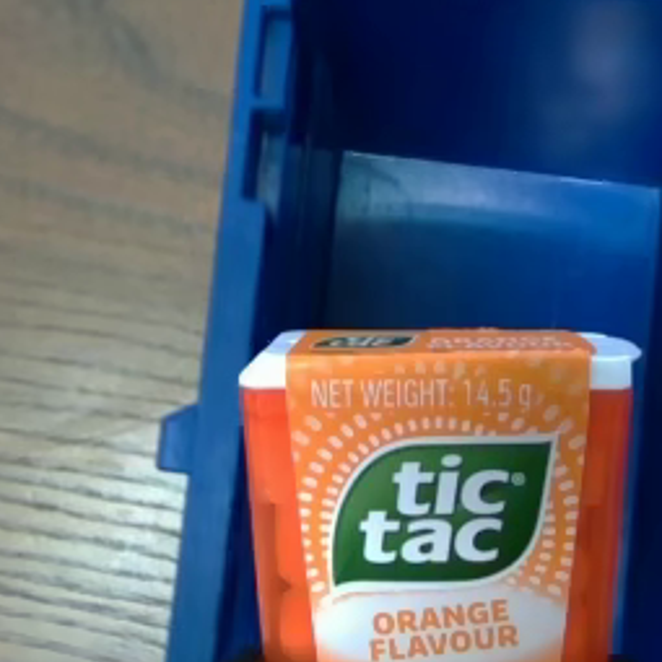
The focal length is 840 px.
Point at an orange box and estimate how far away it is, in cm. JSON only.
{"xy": [440, 434], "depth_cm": 8.0}
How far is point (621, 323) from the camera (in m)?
0.203
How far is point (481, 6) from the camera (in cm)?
13.6
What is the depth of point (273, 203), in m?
0.127
